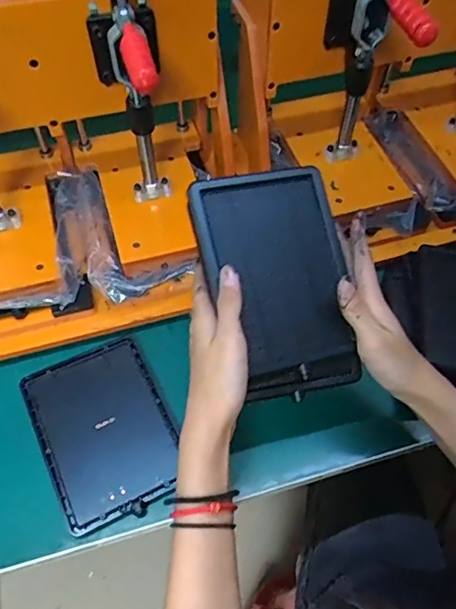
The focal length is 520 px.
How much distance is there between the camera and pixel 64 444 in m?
0.48

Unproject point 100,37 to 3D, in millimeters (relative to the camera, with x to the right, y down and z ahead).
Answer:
(-105, -220, 442)

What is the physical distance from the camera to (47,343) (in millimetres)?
529

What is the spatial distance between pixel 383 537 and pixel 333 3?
1.807ft

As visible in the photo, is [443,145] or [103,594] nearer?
[443,145]

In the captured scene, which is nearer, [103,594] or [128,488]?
[128,488]

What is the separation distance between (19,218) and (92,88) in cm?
15.2

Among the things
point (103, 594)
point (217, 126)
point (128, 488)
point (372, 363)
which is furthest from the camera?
point (103, 594)

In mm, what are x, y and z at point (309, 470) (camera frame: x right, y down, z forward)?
(76, 156, 476)

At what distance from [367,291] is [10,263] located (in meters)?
0.35

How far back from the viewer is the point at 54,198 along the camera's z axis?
585mm

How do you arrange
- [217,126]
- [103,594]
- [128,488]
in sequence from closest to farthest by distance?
[128,488]
[217,126]
[103,594]

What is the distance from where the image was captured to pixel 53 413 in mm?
491

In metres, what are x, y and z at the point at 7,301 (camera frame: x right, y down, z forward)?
(-0.214, -0.002, 0.509)

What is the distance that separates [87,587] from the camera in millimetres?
1016

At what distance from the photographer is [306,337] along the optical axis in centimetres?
41.2

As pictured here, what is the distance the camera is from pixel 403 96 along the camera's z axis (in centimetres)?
65.4

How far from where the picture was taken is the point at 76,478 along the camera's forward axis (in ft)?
1.52

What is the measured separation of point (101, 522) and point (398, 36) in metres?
0.48

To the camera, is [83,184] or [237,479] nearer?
[237,479]

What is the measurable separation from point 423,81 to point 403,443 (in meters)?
0.44

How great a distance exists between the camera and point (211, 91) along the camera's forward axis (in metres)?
0.53

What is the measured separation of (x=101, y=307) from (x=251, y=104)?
273 millimetres
